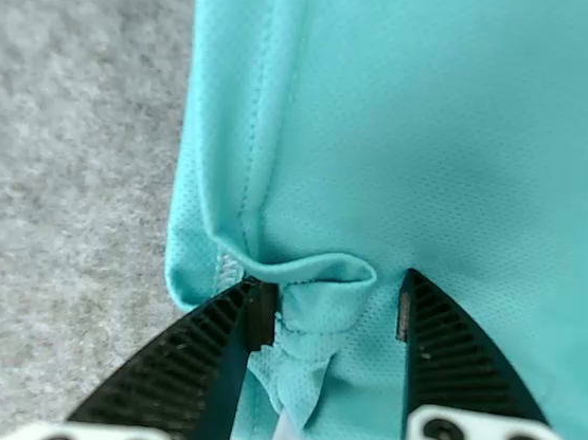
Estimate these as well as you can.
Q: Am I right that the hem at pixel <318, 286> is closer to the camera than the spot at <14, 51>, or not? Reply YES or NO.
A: NO.
